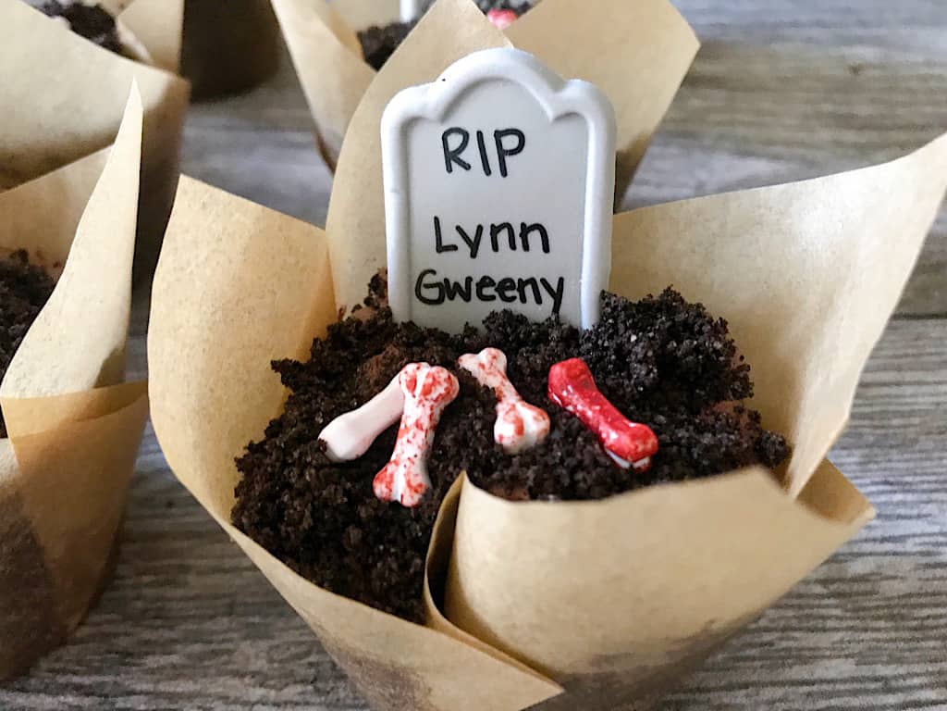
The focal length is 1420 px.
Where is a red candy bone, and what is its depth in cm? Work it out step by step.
Location: (415, 431)
Edge pixels: (398, 500), (434, 367)
Apparent size = sqrt((434 - 398)^2 + (500 - 367)^2) = 138 px
True size ≈ 1.7 cm
Distance = focal length * true size / apparent size = 1420 * 1.7 / 138 = 17.5 cm
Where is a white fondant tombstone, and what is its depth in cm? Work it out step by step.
Location: (498, 193)
Edge pixels: (478, 324), (510, 49)
Apparent size = sqrt((510 - 478)^2 + (324 - 49)^2) = 277 px
True size ≈ 3.6 cm
Distance = focal length * true size / apparent size = 1420 * 3.6 / 277 = 18.5 cm
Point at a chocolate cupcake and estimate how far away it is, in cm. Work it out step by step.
Location: (471, 437)
Edge pixels: (236, 494), (747, 365)
Apparent size = sqrt((747 - 236)^2 + (494 - 365)^2) = 527 px
True size ≈ 6.6 cm
Distance = focal length * true size / apparent size = 1420 * 6.6 / 527 = 17.8 cm
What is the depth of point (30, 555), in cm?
18.2
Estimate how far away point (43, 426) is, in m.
0.17
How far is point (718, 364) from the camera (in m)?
0.19
